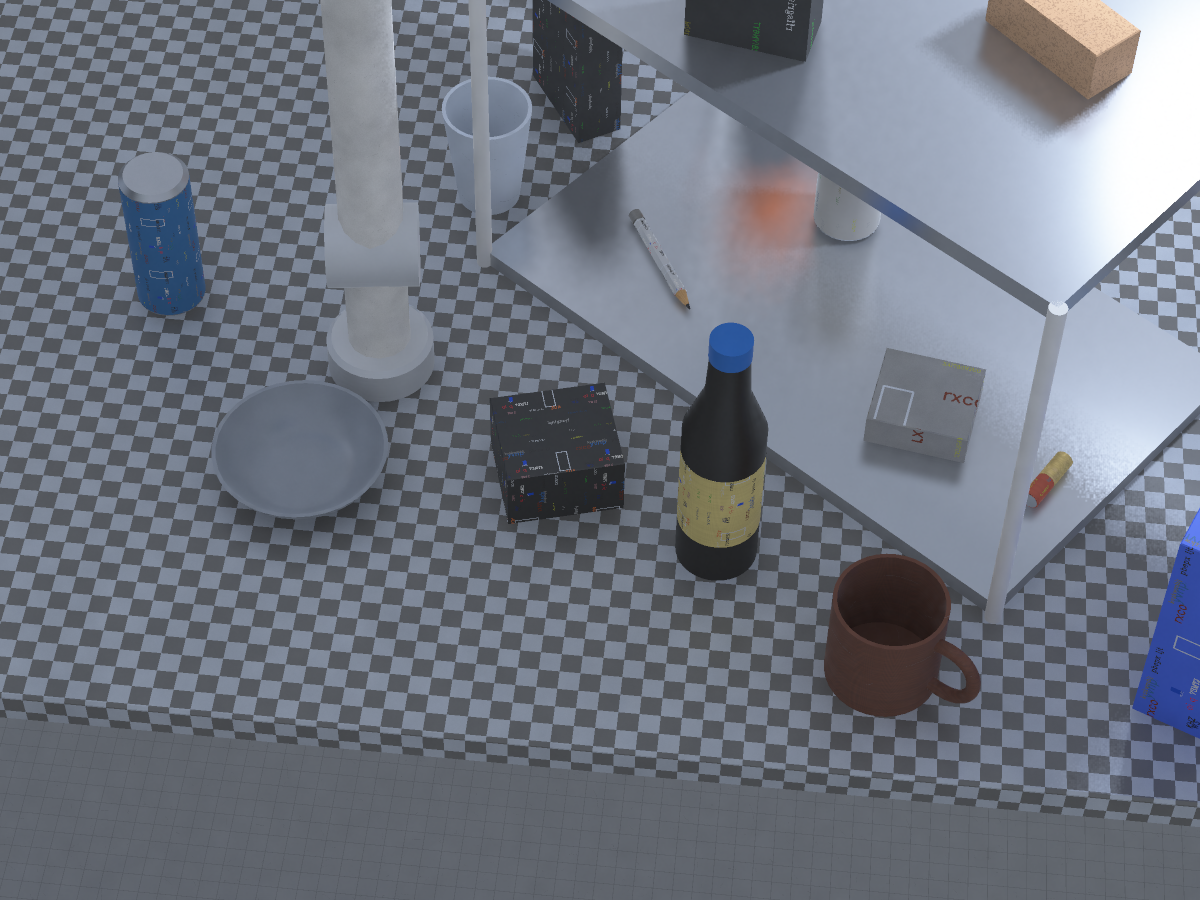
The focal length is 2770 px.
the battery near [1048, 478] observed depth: 2.03m
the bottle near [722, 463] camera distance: 1.90m
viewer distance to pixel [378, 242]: 1.99m
